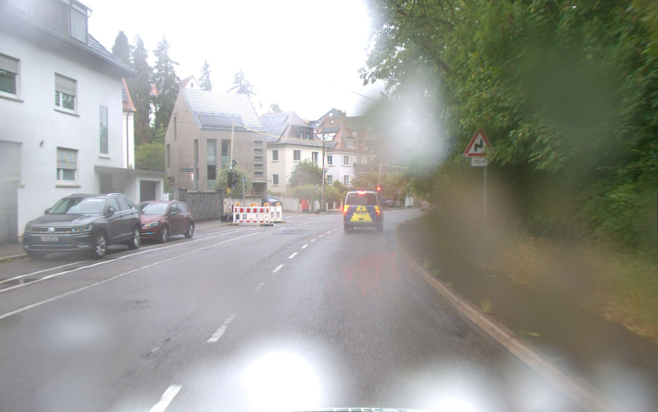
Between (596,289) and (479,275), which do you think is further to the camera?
(479,275)

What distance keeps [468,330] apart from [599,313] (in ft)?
5.79

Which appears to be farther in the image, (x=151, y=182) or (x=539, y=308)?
(x=151, y=182)

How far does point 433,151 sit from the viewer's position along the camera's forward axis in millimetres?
16262

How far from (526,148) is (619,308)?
222 inches

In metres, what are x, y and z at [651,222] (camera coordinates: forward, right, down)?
(8.61, 4.94, 0.30)

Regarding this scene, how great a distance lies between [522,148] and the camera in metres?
12.0

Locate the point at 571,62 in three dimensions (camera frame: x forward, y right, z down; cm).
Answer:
(1042, 447, -252)

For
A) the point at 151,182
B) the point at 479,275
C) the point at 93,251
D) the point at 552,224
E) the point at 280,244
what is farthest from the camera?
the point at 151,182

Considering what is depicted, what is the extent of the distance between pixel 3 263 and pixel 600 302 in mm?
13092

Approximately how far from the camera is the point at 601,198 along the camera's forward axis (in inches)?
359

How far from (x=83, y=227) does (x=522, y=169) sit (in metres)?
12.3

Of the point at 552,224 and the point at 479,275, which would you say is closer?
the point at 479,275

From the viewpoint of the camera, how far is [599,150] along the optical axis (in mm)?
9494

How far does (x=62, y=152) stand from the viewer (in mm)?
23375

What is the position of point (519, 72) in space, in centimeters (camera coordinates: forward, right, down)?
(1128, 378, -252)

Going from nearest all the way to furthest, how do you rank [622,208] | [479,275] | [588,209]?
[622,208], [588,209], [479,275]

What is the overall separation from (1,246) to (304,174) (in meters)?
51.5

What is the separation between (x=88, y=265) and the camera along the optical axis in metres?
13.0

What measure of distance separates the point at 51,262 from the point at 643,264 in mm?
13073

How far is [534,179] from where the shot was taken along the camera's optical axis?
52.5ft

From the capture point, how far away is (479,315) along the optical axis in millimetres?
7244

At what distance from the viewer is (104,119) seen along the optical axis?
27303 millimetres
